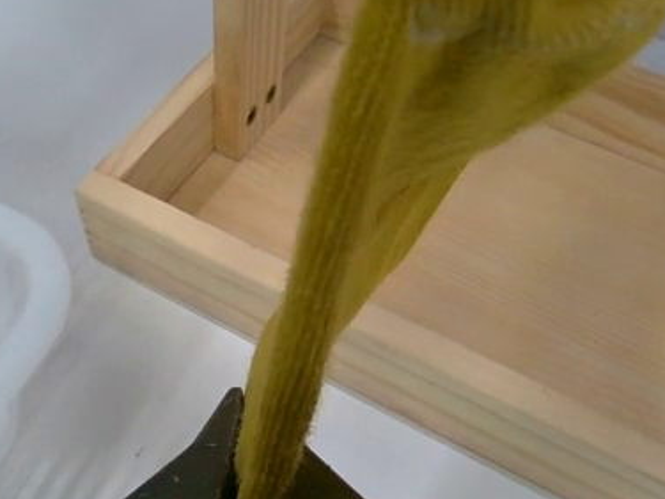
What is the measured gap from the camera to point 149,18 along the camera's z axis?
18.68 inches

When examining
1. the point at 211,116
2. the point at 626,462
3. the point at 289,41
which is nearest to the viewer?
the point at 626,462

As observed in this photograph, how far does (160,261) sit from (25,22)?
0.248 meters

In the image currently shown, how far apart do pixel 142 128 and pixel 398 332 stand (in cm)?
16.0

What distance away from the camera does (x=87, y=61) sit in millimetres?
441

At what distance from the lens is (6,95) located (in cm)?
41.4

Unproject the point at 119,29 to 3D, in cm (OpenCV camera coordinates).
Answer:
(-14.2, -14.7, 46.4)

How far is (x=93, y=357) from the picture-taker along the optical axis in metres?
0.312

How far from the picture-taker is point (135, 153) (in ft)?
1.070

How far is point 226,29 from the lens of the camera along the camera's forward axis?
332 mm

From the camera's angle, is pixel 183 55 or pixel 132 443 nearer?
pixel 132 443

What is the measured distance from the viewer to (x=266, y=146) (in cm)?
40.3

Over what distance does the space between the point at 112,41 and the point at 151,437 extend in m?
0.280

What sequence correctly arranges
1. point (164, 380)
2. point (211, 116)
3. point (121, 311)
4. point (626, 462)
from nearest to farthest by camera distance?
point (626, 462) < point (164, 380) < point (121, 311) < point (211, 116)

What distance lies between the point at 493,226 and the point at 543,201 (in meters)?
0.037

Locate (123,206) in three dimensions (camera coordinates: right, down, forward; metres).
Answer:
(-0.093, -0.019, 0.305)

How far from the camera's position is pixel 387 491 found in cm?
29.1

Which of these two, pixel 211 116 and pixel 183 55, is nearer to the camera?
pixel 211 116

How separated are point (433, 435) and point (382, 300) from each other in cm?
7.2

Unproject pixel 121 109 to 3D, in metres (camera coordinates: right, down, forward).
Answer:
(-0.127, -0.084, 0.417)

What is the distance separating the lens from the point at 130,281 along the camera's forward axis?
341 mm

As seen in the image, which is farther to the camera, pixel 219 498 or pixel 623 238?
pixel 623 238

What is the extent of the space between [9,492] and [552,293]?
0.893ft
